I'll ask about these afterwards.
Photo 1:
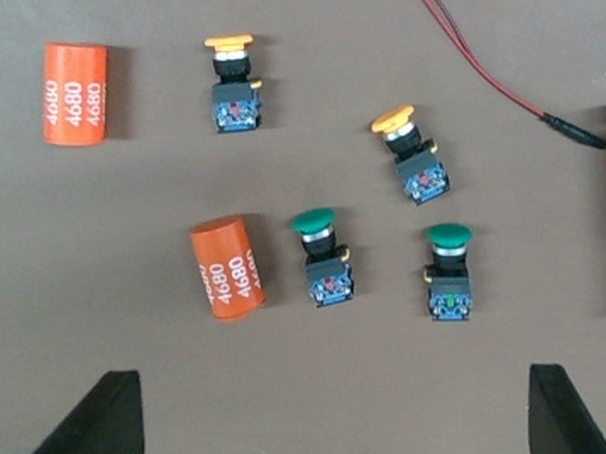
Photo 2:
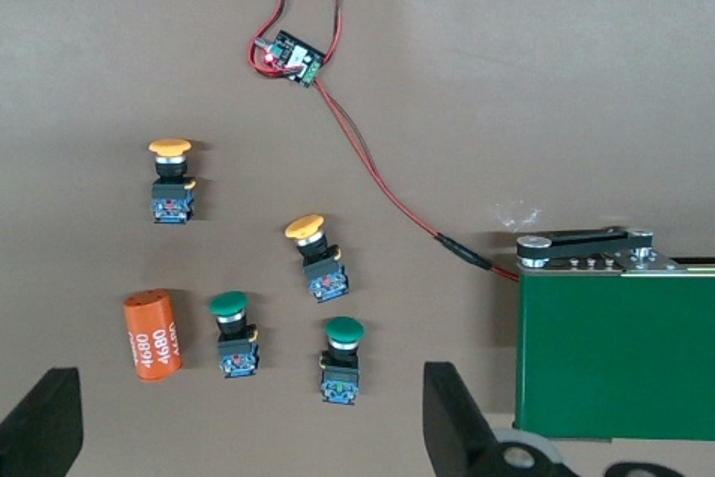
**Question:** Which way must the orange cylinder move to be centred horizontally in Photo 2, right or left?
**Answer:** right

